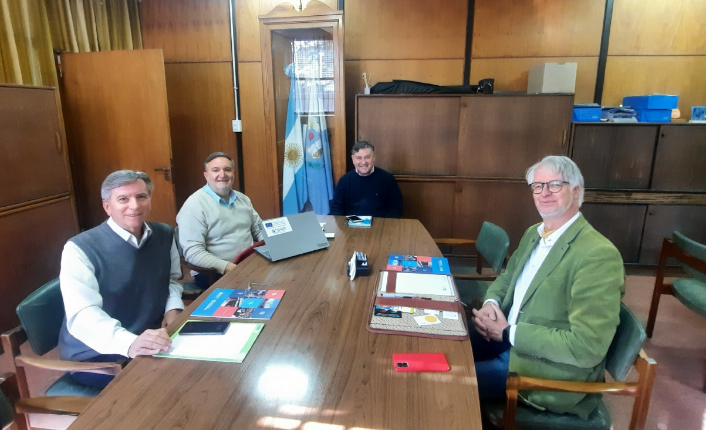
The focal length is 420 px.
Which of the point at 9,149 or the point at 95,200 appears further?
the point at 95,200

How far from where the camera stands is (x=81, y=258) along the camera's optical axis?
4.90ft

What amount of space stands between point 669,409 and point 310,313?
6.14 feet

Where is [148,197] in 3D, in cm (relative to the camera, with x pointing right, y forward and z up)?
(-84, 172, 7)

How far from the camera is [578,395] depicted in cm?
132

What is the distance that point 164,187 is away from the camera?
12.2ft

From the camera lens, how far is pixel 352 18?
3.86 meters

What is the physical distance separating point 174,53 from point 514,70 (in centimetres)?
321

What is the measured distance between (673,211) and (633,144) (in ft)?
2.21

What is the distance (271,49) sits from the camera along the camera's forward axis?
351 centimetres

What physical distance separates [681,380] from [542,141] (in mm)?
1926

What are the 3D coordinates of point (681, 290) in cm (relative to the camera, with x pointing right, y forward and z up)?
(187, 240, -43)

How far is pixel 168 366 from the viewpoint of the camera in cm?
118

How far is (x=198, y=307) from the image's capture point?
4.98ft

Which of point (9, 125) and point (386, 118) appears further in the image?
point (386, 118)

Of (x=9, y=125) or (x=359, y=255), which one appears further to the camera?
(x=9, y=125)

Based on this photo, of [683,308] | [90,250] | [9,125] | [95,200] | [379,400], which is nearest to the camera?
[379,400]

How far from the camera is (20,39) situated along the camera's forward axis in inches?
119

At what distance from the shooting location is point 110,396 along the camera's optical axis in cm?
106

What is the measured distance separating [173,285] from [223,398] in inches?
38.1

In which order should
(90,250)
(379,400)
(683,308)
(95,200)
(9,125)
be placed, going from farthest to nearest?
(95,200) > (683,308) > (9,125) > (90,250) > (379,400)

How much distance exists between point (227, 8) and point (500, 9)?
2469mm

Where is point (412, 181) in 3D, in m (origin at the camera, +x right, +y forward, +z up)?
(0.52, 3.70, 0.29)
